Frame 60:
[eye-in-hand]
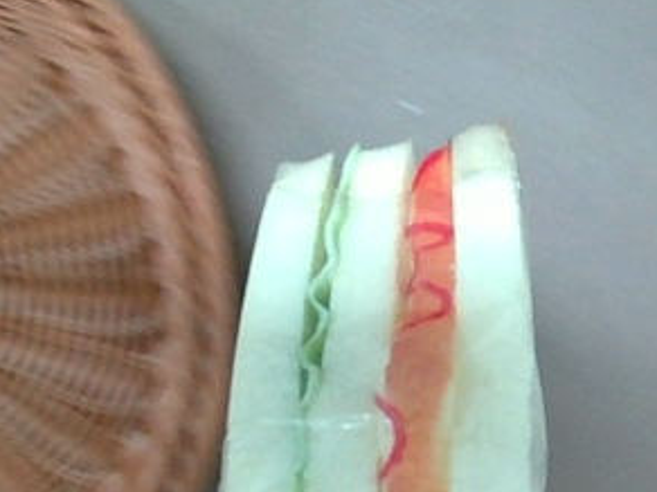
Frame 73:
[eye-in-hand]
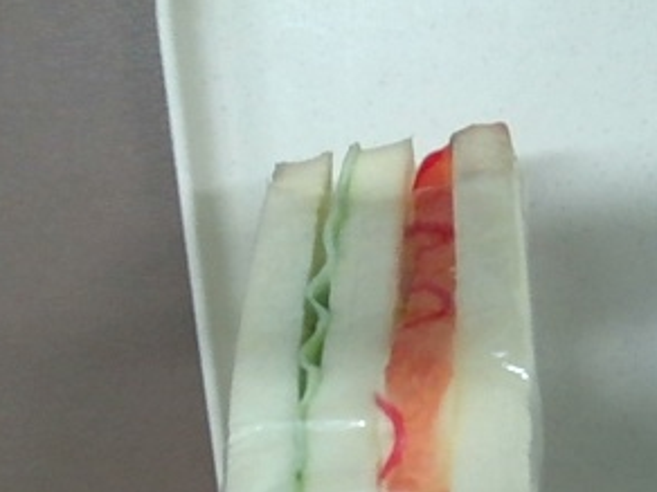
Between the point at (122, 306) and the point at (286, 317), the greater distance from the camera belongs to the point at (122, 306).
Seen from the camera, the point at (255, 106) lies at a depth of 219 mm.
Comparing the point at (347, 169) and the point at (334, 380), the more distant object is the point at (347, 169).
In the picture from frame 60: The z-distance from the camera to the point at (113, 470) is 333 mm.
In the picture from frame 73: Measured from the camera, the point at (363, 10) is 213 mm away.
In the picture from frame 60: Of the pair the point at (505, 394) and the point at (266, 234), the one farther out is the point at (266, 234).
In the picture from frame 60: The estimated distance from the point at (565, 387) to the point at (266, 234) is 199 mm.
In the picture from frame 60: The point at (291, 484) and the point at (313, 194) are 61 mm apart.
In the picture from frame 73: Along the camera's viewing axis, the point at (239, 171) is 221 mm out.
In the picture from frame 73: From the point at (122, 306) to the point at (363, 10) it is 96 mm.
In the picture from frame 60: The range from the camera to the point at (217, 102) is 335 mm.
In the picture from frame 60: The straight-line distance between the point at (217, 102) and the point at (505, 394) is 231 mm.
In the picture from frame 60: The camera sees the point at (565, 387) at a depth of 323 mm.
